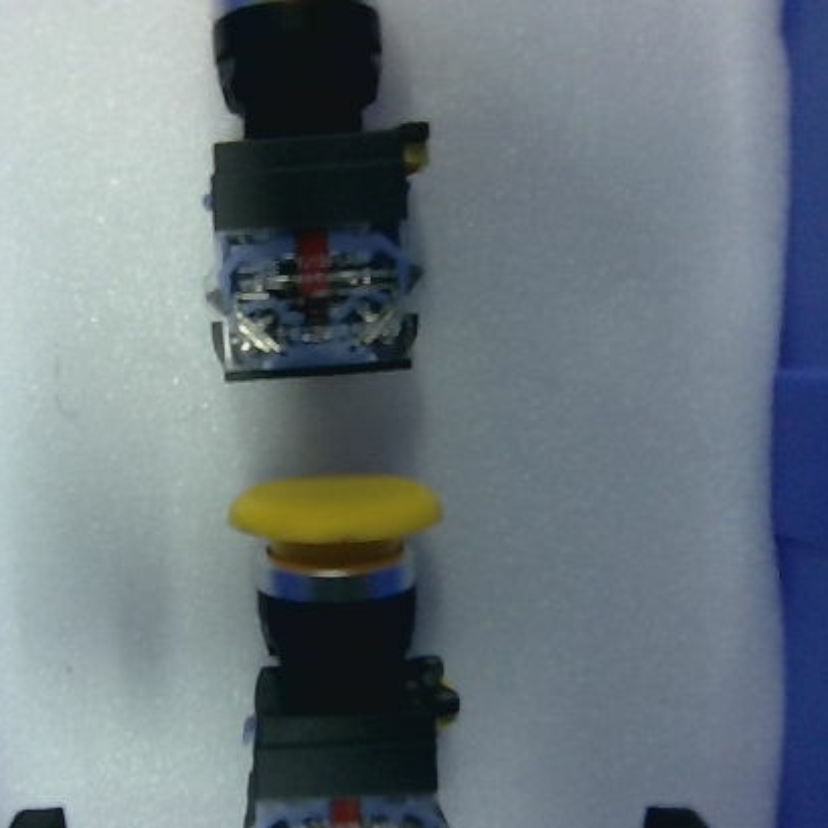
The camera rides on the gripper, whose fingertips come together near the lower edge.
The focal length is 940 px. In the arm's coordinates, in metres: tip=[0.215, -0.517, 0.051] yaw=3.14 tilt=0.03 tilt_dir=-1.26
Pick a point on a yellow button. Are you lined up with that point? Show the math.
Yellow button: at (318, 511)
Going straight down, the gripper lands at: (361, 812)
Gap right in the image ≈ -0.007 m
Gap up in the image ≈ 0.054 m
Image right, in the arm's axes = (cos(yaw), sin(yaw)) = (cos(3.14), sin(3.14)) = (-1.000, 0.002)
Image up, in the arm's axes = (-sin(yaw), cos(yaw)) = (-0.002, -1.000)
Move = gap right · image right + gap up · image up = -0.007 · (-1.000, 0.002) + 0.054 · (-0.002, -1.000) = (0.007, -0.054) m
New position = tip + move = (0.215, -0.517) + (0.007, -0.054) = (0.222, -0.571) m
Distance to move = √(0.007² + (-0.054)²) = 0.054 m
Lined up (within 0.02 m)? 0.054 ≥ 0.02, so no
